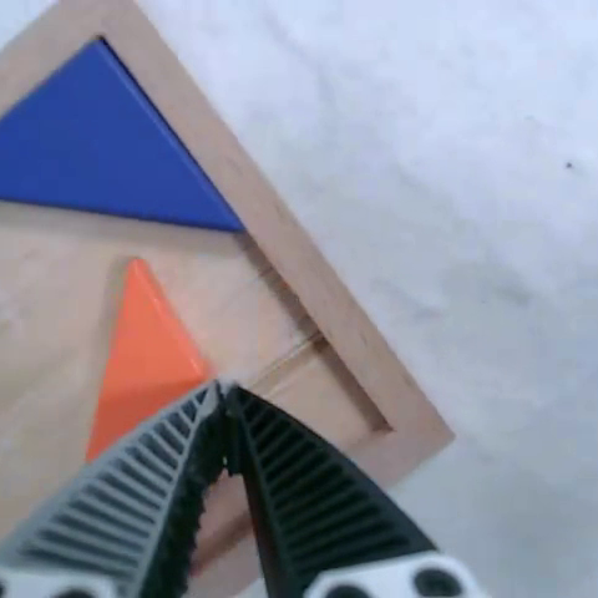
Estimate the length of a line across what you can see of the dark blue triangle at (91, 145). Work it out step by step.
Physical size ≈ 3.5 cm
Opposite edges: (83, 209), (106, 42)
Size in the image = √((106 - 83)² + (209 - 42)²) = 169 px
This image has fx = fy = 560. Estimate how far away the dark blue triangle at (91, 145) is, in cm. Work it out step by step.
Distance from the camera = focal length · physical size / size in the image = 560 · 3.5 / 169 = 11.6 cm
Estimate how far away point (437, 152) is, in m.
0.122
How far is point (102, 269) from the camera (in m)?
0.126
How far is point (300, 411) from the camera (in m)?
0.129
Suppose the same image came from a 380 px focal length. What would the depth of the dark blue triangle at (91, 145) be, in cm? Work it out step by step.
Distance from the camera = focal length · physical size / size in the image = 380 · 3.5 / 169 = 7.9 cm
